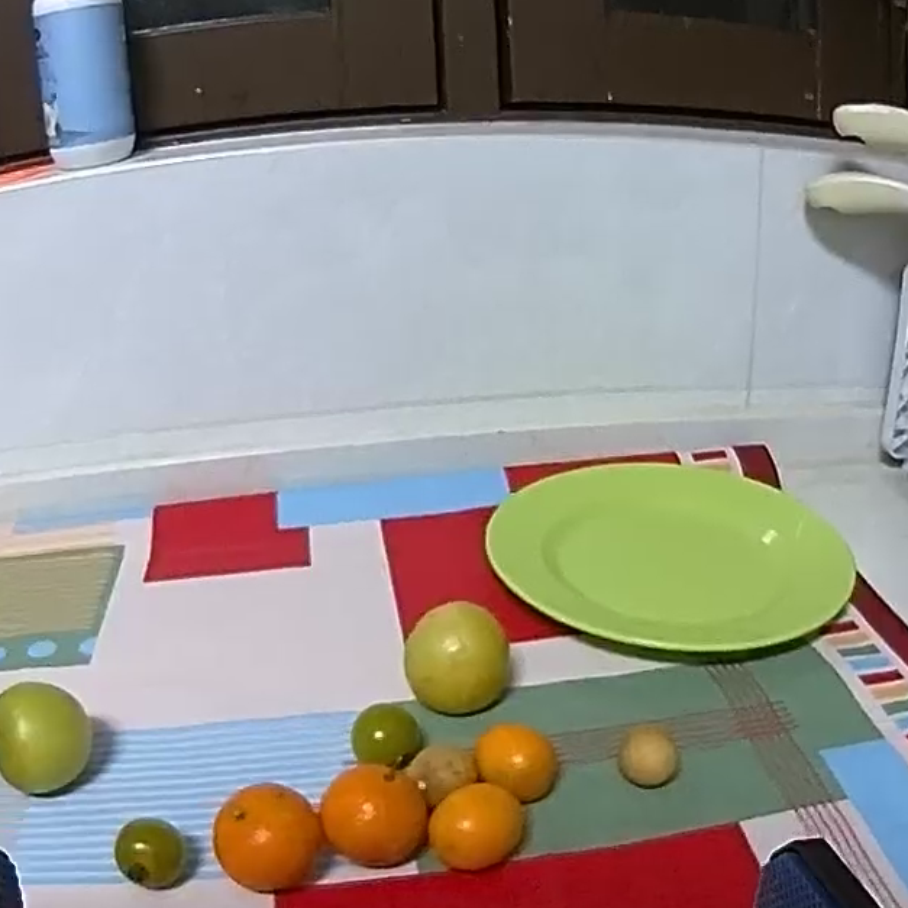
Is the width of the larger yellow-green fruit at (461, 663) above 100 mm?
Options: No | Yes
=> No
Which of the larger yellow-green fruit at (461, 663) or the green plate is the shorter distance from the camera?
Options: the larger yellow-green fruit | the green plate
=> the larger yellow-green fruit
